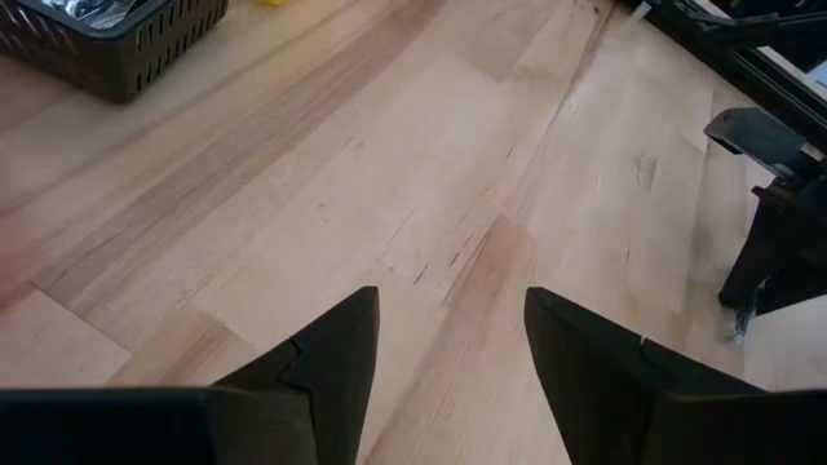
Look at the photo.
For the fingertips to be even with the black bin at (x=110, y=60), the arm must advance 7.3 centimetres.
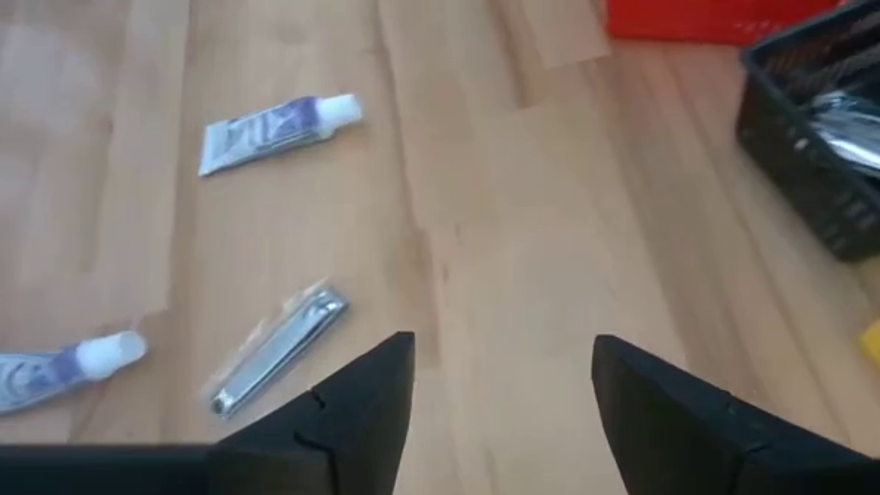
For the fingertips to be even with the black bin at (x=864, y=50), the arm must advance 17.3 centimetres.
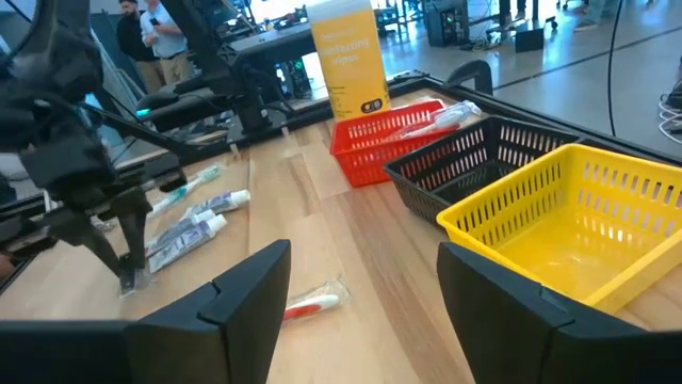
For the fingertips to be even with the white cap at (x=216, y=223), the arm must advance 28.7 centimetres.
